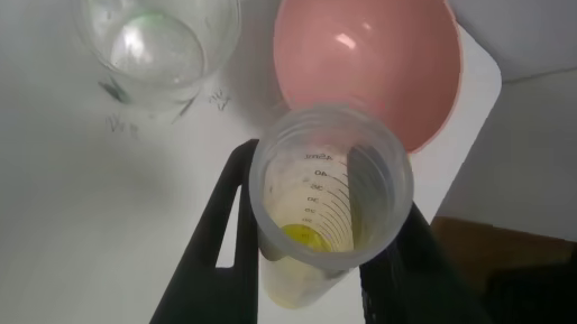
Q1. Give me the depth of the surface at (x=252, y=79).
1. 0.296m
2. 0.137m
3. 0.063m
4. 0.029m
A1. 1

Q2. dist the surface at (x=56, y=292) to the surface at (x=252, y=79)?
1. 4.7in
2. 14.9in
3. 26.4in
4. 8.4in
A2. 4

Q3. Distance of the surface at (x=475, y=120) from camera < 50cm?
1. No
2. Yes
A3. 2

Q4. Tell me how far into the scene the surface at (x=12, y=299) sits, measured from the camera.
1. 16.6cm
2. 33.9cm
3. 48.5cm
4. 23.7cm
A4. 4

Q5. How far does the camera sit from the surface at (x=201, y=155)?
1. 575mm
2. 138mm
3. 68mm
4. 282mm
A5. 4

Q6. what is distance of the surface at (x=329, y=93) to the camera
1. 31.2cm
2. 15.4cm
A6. 1

